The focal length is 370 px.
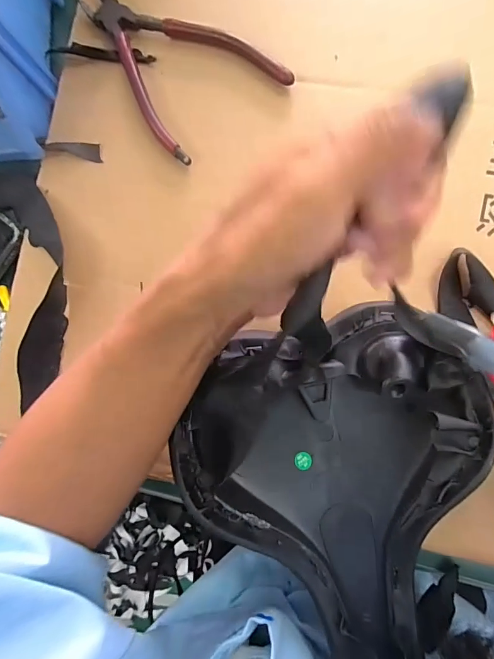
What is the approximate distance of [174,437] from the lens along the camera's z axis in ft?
0.690

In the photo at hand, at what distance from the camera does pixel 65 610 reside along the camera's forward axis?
16.5 cm

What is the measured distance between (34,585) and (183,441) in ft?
0.292

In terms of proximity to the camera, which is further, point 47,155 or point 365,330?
point 47,155

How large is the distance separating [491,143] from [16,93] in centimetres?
32.6

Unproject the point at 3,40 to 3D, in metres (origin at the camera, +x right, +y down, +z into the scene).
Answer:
(-0.157, -0.186, 0.256)

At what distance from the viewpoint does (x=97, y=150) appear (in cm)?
29.0

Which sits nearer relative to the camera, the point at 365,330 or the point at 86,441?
the point at 86,441

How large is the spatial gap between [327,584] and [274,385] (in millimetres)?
117

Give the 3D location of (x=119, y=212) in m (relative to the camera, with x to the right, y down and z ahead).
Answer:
(-0.091, -0.083, 0.275)

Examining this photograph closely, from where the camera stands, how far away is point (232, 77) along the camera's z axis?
282mm

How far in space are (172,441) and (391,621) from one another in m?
0.162

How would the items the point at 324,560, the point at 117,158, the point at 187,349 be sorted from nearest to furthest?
the point at 187,349 < the point at 324,560 < the point at 117,158

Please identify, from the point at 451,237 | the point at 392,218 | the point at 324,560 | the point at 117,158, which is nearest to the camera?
the point at 392,218

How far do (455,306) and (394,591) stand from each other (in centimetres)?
17.7

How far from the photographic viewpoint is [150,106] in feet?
0.927

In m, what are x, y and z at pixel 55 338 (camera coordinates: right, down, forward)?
(-0.138, 0.008, 0.278)

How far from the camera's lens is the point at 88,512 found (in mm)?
196

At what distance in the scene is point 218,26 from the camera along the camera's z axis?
0.960ft

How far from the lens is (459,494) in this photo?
0.185 m

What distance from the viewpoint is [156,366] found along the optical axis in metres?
0.172

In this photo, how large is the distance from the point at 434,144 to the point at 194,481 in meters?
0.184

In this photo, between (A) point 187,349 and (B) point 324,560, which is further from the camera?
(B) point 324,560
